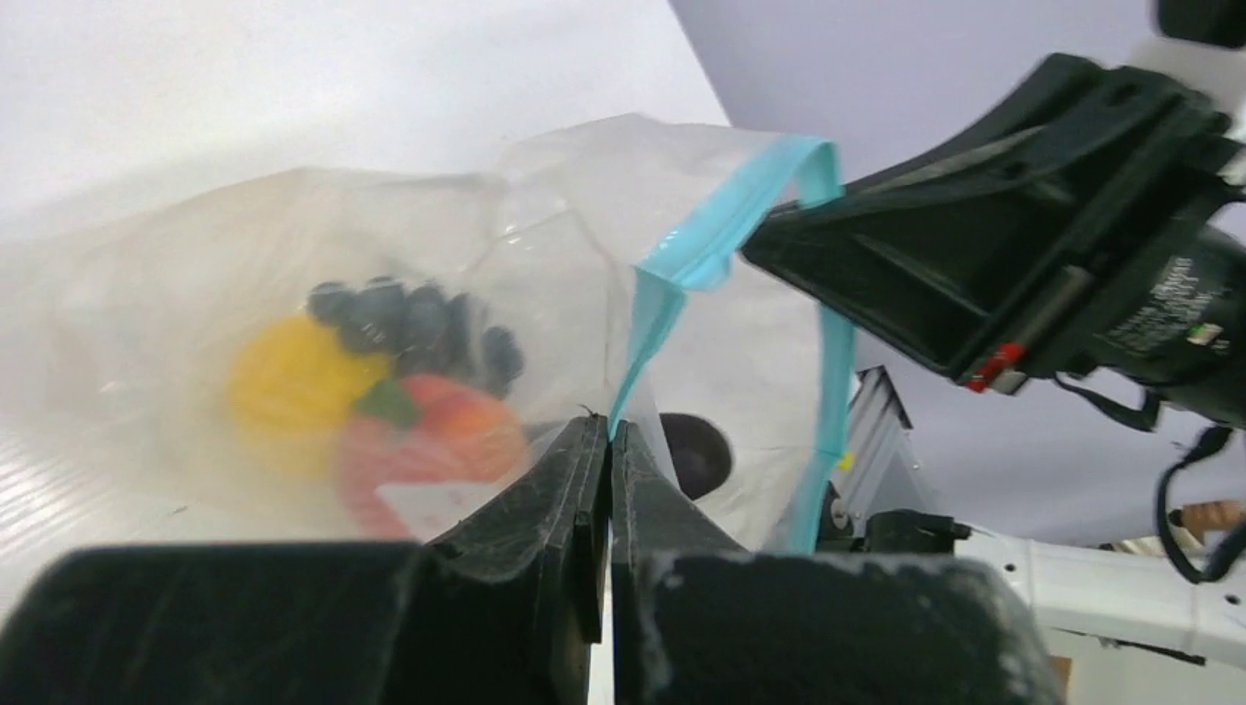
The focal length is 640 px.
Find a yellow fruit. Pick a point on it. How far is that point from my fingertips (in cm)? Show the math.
Where the fingertips would meet: pixel (611, 430), depth ≈ 14.9 cm
Yellow fruit: pixel (300, 381), depth ≈ 33.1 cm
Ahead = object depth - fingertip depth = 33.1 - 14.9 = 18.2 cm
Right of the fingertips ≈ -16.8 cm
Down from the fingertips ≈ -0.5 cm
Distance = √(ahead² + right² + down²) = √(18.2² + (-16.8)² + (-0.5)²) = 24.8 cm
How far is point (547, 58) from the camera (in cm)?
51.6
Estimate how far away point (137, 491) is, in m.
0.284
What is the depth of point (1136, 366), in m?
0.215
